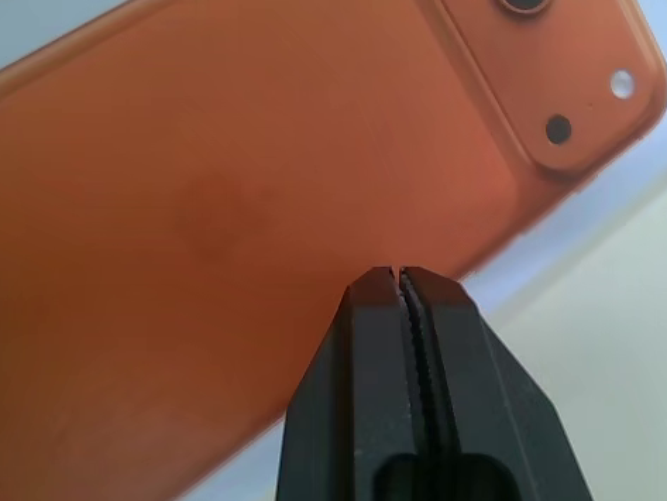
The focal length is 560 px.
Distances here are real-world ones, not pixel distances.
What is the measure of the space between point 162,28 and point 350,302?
57 mm

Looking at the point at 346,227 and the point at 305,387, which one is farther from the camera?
the point at 346,227

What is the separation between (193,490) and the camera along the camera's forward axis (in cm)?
9.4

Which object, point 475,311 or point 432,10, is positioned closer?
point 475,311

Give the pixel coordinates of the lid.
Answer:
[188,222]

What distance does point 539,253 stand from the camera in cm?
12.5

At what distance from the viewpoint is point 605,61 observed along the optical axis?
0.126 m

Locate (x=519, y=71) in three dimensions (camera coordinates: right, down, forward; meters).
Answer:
(0.039, -0.038, 0.116)

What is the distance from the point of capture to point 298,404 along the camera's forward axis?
0.066 m

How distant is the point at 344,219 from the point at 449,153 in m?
0.026

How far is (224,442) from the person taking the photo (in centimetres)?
9.4

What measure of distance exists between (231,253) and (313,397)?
0.038 meters

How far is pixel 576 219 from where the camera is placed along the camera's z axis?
12.9 cm

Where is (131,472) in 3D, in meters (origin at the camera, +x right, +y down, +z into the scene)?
(-0.033, 0.036, 0.092)

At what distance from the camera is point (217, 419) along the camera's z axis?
0.094 m

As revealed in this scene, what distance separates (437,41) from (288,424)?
0.082 meters

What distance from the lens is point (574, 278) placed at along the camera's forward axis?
13.0 cm
